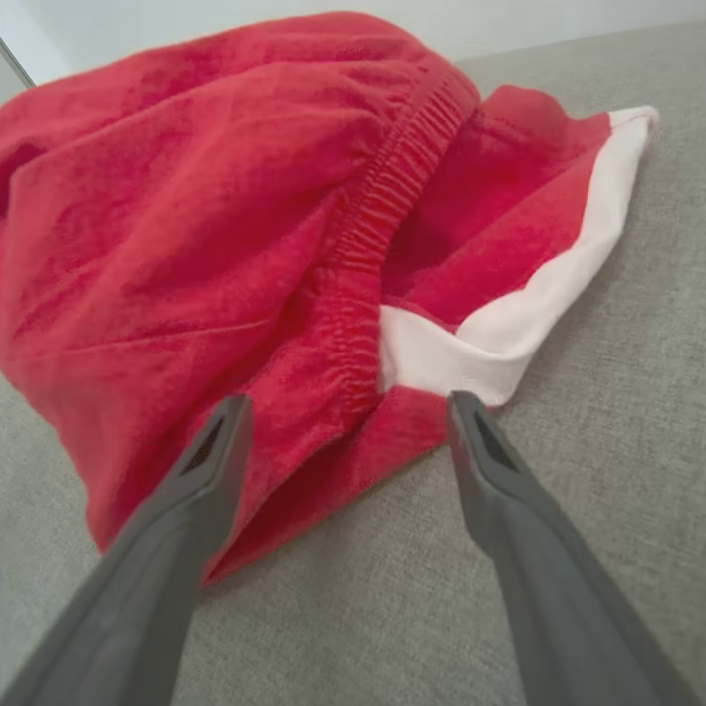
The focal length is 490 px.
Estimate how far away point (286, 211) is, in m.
0.127
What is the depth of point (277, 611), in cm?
13.0
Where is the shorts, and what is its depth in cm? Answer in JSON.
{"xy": [206, 248], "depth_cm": 12.0}
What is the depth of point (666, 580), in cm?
9.5
